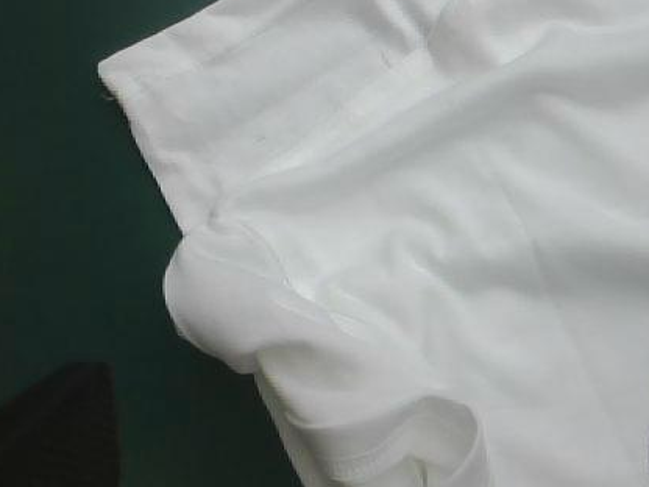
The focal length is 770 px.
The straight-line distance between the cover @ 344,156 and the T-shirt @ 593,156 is 10.8 cm.
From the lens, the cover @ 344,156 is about 33.5 cm away.
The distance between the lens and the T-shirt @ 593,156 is 32.5 cm.
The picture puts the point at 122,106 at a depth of 34.5 cm.
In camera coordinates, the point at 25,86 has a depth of 35.2 cm.
